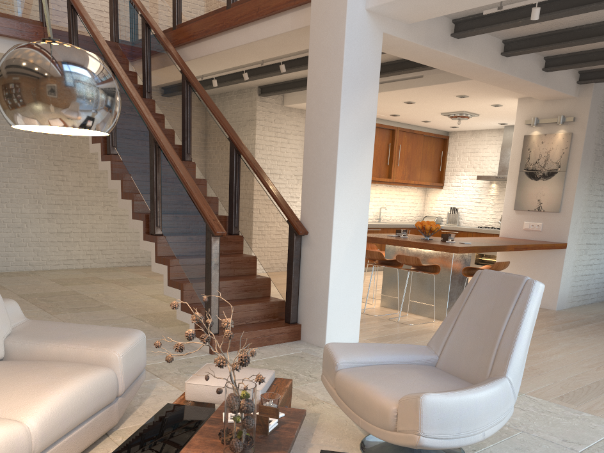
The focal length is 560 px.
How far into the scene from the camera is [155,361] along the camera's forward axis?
4384 mm

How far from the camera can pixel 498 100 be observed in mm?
8476

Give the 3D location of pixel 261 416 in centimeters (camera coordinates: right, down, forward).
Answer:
(-17, 77, 219)

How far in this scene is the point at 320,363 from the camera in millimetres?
4549

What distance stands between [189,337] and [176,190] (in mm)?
3367

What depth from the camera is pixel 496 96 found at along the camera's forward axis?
8.25m

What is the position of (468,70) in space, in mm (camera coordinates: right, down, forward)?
(1767, -1626, 6417)

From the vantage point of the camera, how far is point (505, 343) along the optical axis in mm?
2852

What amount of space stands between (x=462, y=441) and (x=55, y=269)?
8191 millimetres

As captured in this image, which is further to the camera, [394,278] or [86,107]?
[394,278]

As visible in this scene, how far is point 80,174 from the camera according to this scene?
933 cm

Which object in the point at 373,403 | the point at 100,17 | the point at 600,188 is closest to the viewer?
the point at 373,403

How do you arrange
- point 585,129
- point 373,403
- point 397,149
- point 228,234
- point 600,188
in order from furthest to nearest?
point 397,149
point 600,188
point 585,129
point 228,234
point 373,403

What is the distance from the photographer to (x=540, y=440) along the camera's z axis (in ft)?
10.4

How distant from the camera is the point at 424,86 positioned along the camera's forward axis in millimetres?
7784

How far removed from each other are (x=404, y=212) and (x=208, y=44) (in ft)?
21.6

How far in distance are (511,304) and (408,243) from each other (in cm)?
354

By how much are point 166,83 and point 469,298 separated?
5.11 metres

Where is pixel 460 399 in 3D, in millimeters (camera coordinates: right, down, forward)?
(719, 770, 2424)

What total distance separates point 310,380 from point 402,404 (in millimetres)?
1708

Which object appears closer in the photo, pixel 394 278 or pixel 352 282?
pixel 352 282

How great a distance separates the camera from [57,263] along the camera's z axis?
911 centimetres

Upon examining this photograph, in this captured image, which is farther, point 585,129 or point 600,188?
point 600,188
